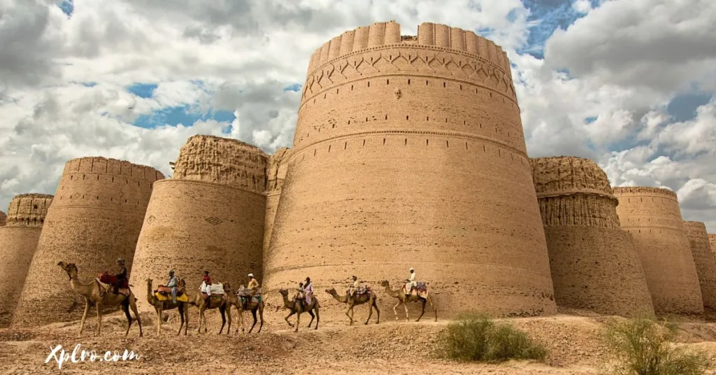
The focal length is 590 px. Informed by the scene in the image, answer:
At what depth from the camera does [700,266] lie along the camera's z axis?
3212cm

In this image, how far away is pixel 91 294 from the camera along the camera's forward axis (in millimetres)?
10438

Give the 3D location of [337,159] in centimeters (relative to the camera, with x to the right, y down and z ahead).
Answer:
(-58, -79, 1641)

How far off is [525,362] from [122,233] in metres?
17.9

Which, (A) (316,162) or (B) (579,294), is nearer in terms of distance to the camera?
(A) (316,162)

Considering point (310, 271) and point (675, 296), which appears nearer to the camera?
point (310, 271)

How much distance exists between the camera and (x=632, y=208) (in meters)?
27.7

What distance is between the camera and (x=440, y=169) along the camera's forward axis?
1563 centimetres

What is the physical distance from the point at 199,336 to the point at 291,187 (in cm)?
747

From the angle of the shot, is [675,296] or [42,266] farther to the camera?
[675,296]

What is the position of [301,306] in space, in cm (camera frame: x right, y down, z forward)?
(-120, 250, 1234)

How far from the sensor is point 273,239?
17531mm

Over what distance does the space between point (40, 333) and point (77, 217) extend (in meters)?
12.4

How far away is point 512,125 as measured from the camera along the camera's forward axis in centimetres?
1789

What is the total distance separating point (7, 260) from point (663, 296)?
96.2 ft

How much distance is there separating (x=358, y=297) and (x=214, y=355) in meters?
4.30

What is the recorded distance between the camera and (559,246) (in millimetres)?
21281

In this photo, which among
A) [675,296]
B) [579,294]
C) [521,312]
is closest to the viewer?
[521,312]

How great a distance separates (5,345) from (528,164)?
14401 millimetres

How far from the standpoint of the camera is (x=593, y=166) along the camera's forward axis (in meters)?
22.8

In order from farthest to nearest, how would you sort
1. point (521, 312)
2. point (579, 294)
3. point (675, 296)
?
point (675, 296) > point (579, 294) > point (521, 312)

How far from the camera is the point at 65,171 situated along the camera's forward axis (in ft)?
78.1

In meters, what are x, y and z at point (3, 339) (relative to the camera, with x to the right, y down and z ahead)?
(-6.50, 2.79, 10.80)
